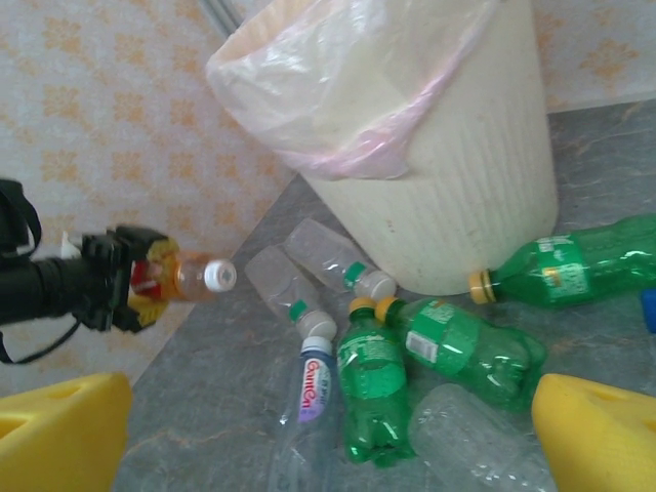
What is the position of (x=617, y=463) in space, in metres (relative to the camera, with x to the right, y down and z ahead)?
(0.049, 0.038, 0.068)

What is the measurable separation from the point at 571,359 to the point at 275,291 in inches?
12.62

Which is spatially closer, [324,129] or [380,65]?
[380,65]

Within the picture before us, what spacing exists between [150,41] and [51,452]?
2.457 feet

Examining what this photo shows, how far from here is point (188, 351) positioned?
60.0cm

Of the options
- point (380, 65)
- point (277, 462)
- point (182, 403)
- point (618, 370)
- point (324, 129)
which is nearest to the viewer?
point (380, 65)

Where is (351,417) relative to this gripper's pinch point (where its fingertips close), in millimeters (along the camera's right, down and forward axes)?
(15, 109, 237)

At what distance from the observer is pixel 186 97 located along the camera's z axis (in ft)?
2.35

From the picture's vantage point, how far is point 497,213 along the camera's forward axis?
1.132 feet

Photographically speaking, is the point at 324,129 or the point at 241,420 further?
the point at 241,420

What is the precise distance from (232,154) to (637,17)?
64.8 centimetres

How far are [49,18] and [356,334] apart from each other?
0.62 metres

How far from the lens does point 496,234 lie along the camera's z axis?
36.0 cm

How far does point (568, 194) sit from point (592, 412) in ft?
1.40

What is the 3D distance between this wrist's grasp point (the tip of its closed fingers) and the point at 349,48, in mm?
198

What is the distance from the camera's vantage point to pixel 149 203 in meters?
0.68

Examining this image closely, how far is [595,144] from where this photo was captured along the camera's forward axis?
18.34 inches

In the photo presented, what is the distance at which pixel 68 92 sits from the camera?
1.930 ft

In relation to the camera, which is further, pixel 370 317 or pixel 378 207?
pixel 370 317

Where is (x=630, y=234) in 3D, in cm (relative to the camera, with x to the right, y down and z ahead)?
(23.2, -0.7, 30.8)

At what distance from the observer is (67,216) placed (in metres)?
0.60

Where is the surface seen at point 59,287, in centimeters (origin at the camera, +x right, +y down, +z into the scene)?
(-25.2, 4.1, 36.7)

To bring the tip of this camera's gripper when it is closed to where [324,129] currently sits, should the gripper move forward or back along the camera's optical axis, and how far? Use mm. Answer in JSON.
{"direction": "forward", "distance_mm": 179}

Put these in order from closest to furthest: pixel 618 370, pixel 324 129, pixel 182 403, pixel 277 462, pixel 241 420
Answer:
pixel 324 129
pixel 618 370
pixel 277 462
pixel 241 420
pixel 182 403

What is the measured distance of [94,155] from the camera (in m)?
0.62

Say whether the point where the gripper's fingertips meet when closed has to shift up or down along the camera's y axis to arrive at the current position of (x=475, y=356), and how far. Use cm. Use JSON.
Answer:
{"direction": "down", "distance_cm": 5.4}

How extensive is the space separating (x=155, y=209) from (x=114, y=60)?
0.795ft
